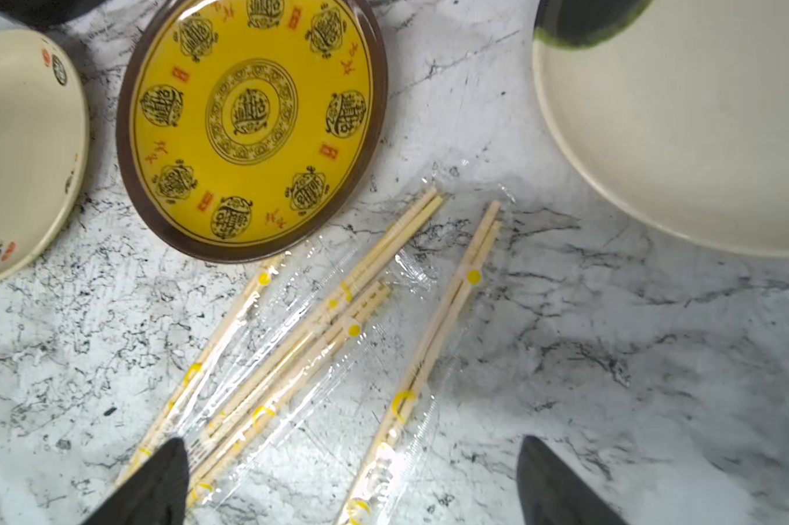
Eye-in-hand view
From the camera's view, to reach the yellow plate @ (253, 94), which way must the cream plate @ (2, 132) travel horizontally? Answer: right
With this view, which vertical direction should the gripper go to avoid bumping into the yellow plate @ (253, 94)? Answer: down
